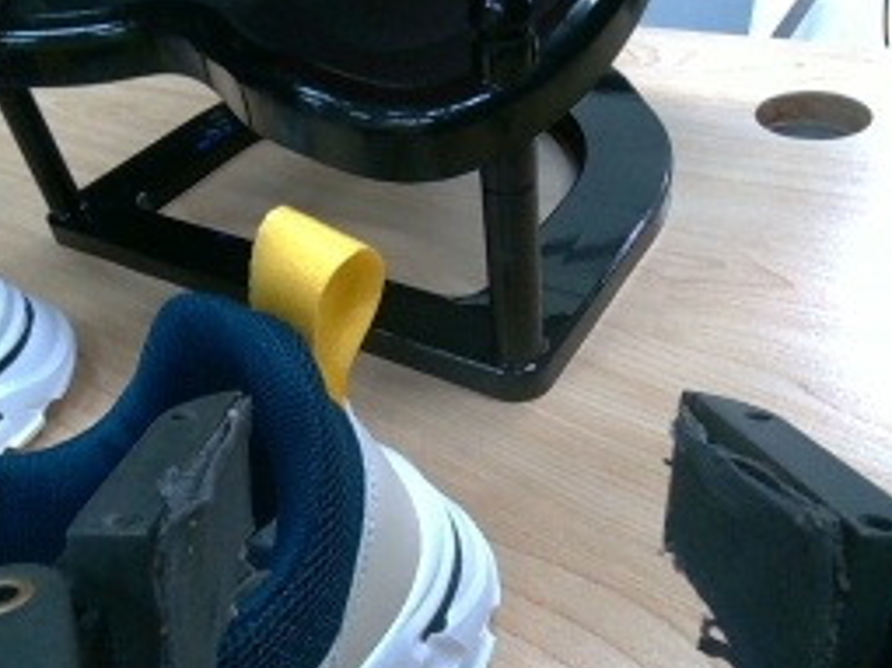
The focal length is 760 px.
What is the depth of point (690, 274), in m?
0.29
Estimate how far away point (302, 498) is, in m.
0.13
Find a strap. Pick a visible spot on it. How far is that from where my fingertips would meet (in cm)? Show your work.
Where the fingertips would meet: pixel (453, 445), depth: about 11.2 cm
Strap: pixel (316, 271), depth: about 13.6 cm
Forward = object depth - fingertip depth = 13.6 - 11.2 = 2.4 cm
Right of the fingertips: about -2.3 cm
Down from the fingertips: about -3.0 cm
Total distance = sqrt(forward^2 + right^2 + down^2) = sqrt(2.4^2 + (-2.3)^2 + (-3.0)^2) = 4.5 cm
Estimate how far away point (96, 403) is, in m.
0.29
